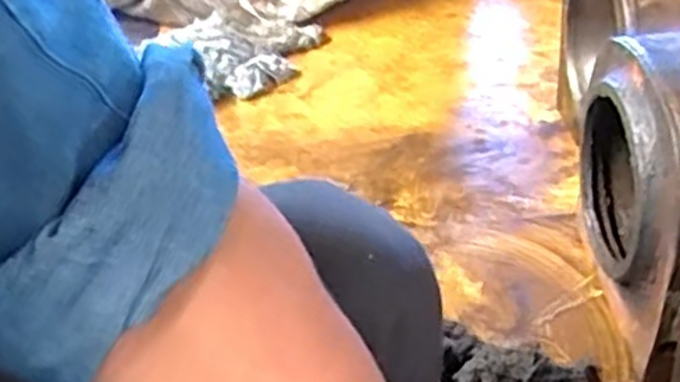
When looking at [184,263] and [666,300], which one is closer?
[184,263]

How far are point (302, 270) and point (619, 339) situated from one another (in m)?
0.70

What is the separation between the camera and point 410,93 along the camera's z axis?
1.37m

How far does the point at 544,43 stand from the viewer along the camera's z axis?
1446 mm

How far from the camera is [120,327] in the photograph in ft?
0.89

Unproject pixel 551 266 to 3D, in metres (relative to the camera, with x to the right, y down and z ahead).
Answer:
(0.265, 0.094, 1.006)

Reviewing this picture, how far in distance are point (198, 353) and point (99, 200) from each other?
0.07 m

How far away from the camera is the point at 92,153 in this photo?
27.0 centimetres

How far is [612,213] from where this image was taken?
0.95 m

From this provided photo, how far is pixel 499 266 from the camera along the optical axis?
39.82 inches

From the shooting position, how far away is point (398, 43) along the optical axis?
4.941 ft

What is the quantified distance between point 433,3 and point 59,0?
1360mm

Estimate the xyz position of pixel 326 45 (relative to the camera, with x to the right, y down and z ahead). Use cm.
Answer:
(-2.0, -25.5, 149.5)

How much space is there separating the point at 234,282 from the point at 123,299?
0.123 feet

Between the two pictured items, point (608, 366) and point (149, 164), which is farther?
point (608, 366)

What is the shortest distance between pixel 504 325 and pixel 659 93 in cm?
33.2

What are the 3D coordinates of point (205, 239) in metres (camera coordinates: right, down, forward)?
(-0.044, 0.017, 0.279)

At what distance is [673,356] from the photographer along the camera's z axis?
808 millimetres

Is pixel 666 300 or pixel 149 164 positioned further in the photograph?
pixel 666 300

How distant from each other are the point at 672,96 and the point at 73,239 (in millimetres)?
619

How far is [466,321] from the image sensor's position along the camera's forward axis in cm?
94.4

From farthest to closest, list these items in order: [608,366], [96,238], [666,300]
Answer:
[608,366], [666,300], [96,238]

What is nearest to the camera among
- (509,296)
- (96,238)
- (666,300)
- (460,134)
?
(96,238)
